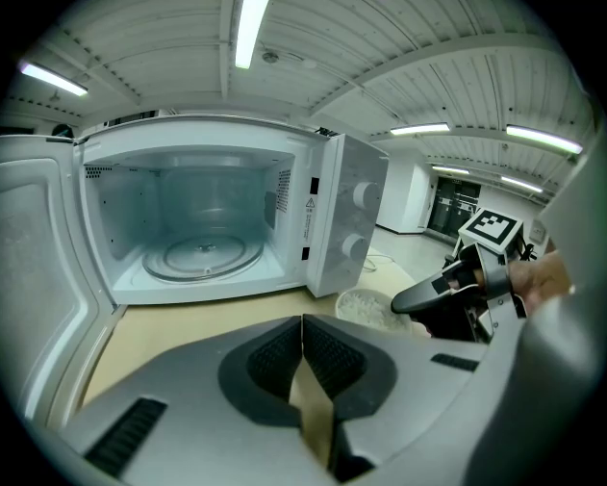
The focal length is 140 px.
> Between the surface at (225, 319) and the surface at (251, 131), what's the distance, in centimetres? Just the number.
25.0
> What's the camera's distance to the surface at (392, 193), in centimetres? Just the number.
424.1
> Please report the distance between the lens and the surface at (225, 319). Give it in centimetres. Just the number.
18.6
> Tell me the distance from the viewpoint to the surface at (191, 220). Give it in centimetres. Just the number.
34.4
